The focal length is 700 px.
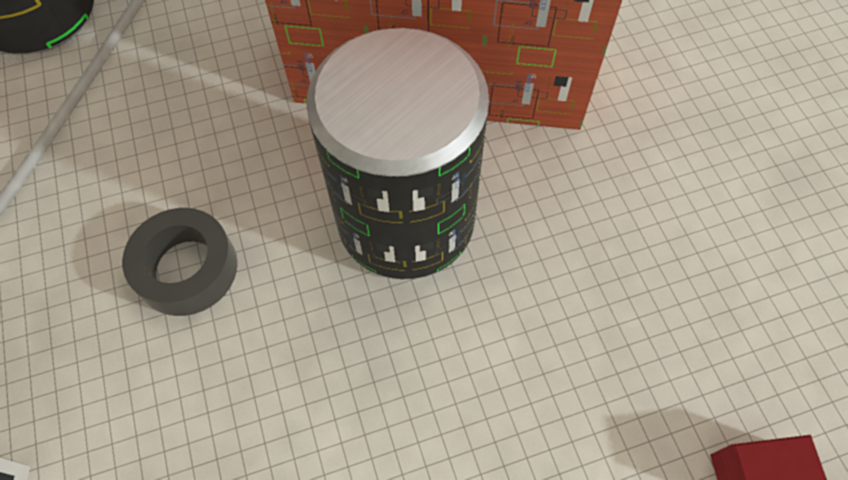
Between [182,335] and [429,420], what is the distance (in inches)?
5.16

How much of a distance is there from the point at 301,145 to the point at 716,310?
241 mm

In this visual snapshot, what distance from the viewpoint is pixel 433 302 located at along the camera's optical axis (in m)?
0.36

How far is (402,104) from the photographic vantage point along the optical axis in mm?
277

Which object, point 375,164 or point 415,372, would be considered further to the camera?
point 415,372

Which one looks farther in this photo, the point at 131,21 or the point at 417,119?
the point at 131,21

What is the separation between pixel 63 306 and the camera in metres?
0.36

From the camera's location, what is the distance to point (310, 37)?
361mm

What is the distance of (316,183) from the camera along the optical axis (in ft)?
1.28

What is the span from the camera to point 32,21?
1.342 ft

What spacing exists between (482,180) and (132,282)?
0.19 meters

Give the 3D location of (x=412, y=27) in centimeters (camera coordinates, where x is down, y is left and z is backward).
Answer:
(-10.5, 0.6, -34.5)

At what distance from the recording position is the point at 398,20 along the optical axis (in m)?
0.34

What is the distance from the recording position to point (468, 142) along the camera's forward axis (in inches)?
10.72

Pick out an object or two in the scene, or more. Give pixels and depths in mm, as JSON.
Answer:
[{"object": "can", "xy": [400, 148], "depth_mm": 267}]

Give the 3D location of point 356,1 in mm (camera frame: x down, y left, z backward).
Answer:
(-114, 32, -334)

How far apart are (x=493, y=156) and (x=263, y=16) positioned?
17.8 cm
